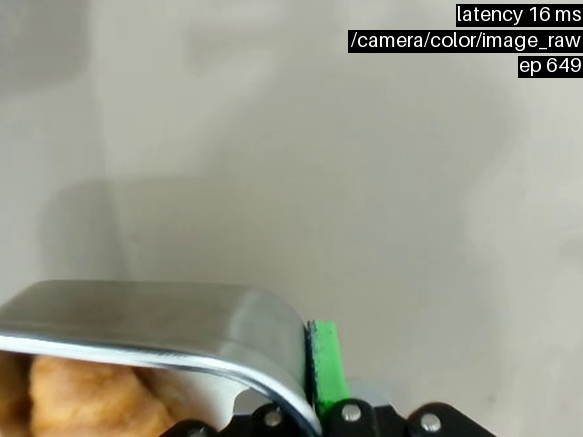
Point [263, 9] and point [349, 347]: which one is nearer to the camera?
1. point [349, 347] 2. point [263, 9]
2

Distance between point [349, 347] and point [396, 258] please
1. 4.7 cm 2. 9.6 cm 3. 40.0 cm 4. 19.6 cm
1

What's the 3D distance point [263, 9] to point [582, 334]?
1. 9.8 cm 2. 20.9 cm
2

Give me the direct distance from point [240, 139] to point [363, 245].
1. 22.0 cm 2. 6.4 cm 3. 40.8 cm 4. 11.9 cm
2

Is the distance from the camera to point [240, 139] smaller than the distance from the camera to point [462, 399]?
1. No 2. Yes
2

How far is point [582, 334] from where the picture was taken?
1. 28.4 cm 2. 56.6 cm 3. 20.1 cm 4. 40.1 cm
3

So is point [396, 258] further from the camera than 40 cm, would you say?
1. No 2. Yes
1

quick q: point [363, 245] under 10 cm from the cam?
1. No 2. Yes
1

